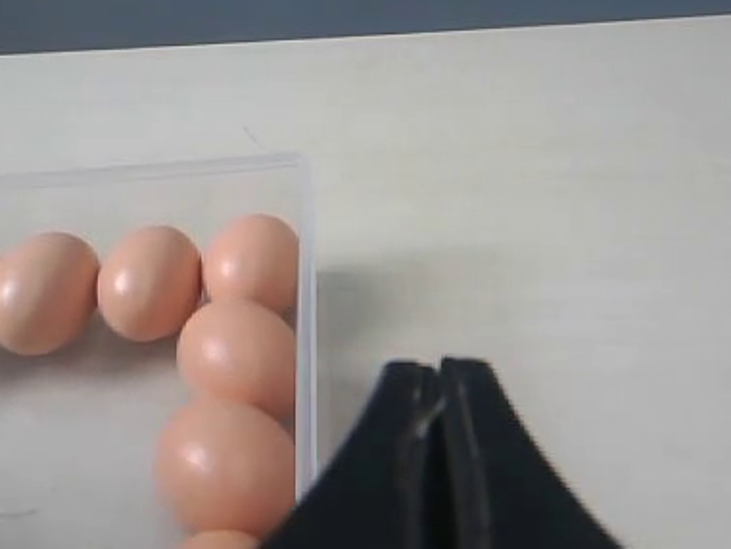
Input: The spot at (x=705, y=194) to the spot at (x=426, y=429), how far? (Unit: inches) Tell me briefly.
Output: Close to 14.7 in.
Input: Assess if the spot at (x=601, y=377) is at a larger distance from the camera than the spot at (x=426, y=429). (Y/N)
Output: Y
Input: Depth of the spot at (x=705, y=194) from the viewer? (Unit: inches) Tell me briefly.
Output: It's roughly 17.1 in from the lens.
